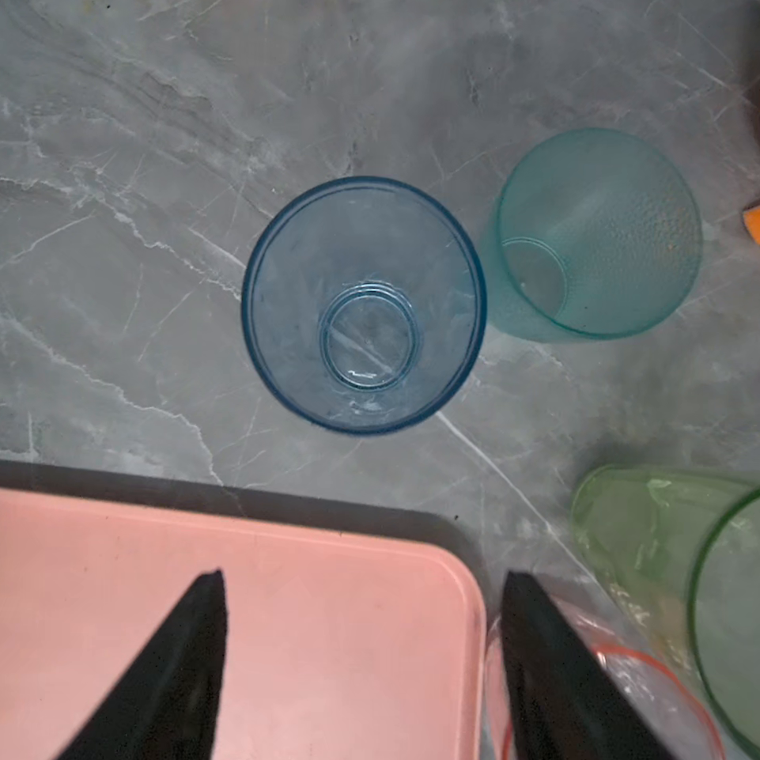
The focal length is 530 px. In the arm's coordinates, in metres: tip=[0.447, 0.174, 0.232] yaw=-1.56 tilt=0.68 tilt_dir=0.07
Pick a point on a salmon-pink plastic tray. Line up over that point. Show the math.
Salmon-pink plastic tray: at (357, 621)
Going straight down, the gripper lands at: (367, 484)
Error right in the image ≈ -0.006 m
Error up in the image ≈ -0.066 m
Image right, in the arm's axes = (cos(yaw), sin(yaw)) = (cos(-1.56), sin(-1.56)) = (0.011, -1.000)
Image up, in the arm's axes = (-sin(yaw), cos(yaw)) = (1.000, 0.011)
Move = error right × image right + error up × image up = -0.006 × (0.011, -1.000) + (-0.066) × (1.000, 0.011) = (-0.066, 0.005) m
Target = tip + move = (0.447, 0.174) + (-0.066, 0.005) = (0.381, 0.179) m
Distance to move = √((-0.066)² + 0.005²) = 0.066 m
Lined up already (within 0.02 m)? 0.066 ≥ 0.02, so no
